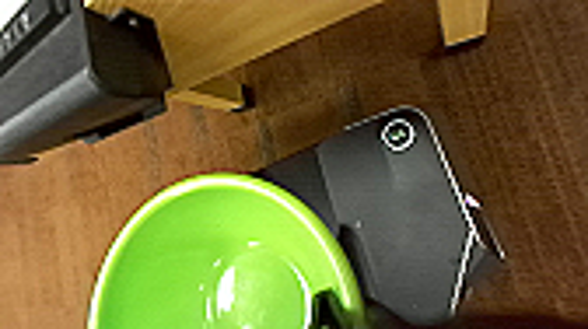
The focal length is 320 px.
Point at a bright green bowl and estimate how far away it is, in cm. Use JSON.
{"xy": [222, 264], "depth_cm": 17.7}
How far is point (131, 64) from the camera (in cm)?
20.3
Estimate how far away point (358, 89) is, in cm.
89.2
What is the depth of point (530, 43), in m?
0.694
